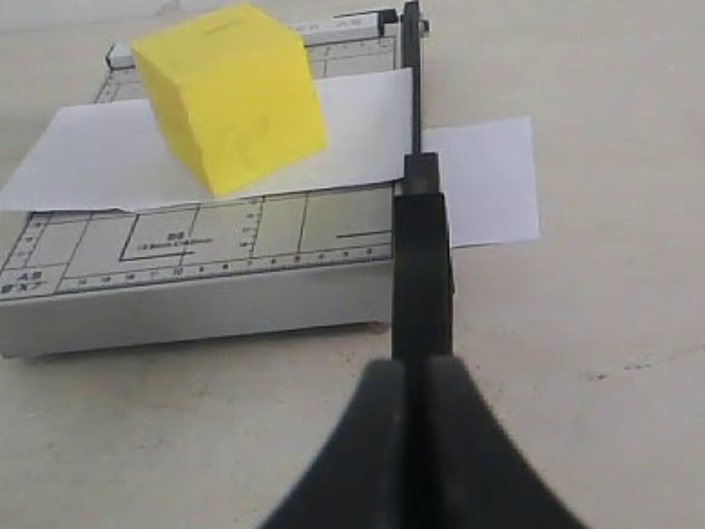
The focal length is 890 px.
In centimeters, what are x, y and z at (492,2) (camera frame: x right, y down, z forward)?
(9.8, -18.4, 61.1)

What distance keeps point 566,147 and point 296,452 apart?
22.2cm

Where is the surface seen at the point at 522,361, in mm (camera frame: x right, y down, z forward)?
(68, 39, 360)

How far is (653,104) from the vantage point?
1.581 ft

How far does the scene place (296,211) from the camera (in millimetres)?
399

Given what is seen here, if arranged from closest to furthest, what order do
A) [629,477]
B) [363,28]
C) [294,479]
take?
[629,477]
[294,479]
[363,28]

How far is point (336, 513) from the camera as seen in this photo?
8.2cm

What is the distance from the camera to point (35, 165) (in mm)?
464

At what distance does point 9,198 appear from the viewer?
441 mm

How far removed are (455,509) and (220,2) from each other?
0.638 m

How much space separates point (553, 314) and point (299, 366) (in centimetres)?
10.9

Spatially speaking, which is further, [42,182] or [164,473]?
[42,182]

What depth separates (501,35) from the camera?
571 millimetres

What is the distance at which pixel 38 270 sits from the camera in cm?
39.7

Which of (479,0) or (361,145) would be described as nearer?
(361,145)

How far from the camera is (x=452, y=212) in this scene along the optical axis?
0.440 metres

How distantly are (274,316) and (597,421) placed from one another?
13.8 centimetres
